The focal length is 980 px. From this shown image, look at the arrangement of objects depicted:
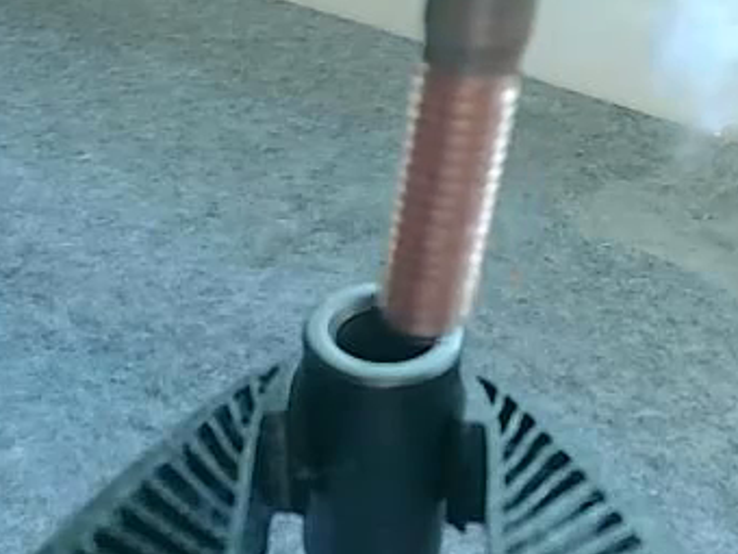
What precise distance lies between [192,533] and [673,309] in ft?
0.97

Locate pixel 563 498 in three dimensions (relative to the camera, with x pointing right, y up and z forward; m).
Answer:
(0.020, -0.022, 0.099)

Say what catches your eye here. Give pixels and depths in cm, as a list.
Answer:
- sleeve [367, 474]: 11.6 cm

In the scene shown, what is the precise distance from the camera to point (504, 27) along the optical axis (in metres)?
0.09

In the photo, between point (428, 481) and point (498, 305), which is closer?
point (428, 481)

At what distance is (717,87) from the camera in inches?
18.84

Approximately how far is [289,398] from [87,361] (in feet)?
0.77

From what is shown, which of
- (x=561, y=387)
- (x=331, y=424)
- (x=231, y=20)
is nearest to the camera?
(x=331, y=424)

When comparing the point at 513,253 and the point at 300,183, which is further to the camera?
the point at 300,183

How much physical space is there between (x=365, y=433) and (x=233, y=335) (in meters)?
0.24

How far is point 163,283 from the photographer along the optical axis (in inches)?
14.77

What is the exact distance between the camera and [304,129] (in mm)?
483

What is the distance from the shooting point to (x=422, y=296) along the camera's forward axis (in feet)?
0.35

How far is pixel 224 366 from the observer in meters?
0.34

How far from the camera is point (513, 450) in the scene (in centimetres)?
10.9

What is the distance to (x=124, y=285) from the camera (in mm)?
374

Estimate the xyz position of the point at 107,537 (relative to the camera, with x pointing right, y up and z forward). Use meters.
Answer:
(-0.024, -0.024, 0.094)

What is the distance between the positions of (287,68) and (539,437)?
462 millimetres
